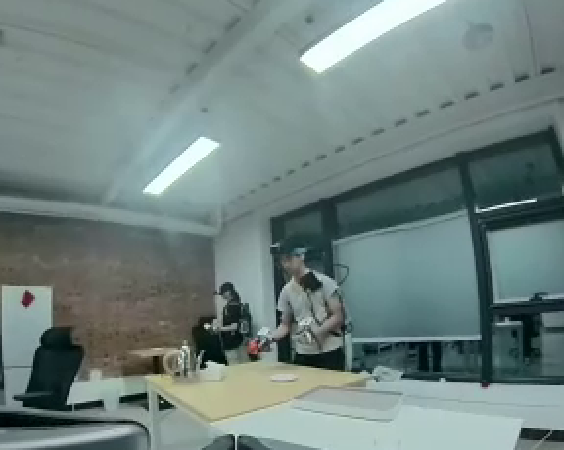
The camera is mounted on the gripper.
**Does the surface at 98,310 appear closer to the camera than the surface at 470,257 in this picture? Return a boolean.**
False

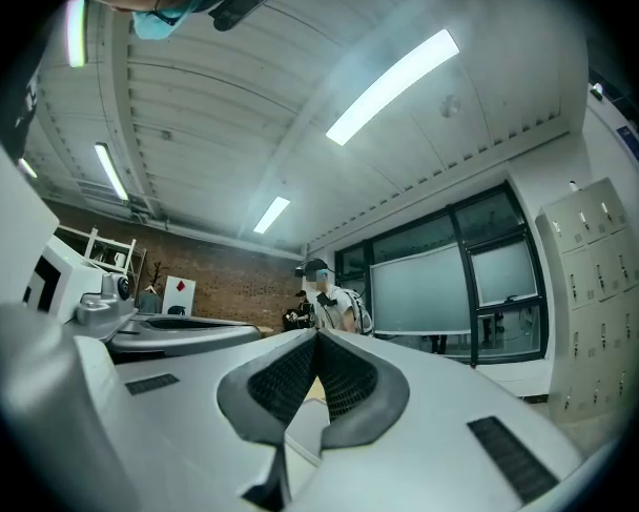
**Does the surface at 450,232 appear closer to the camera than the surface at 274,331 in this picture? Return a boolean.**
True

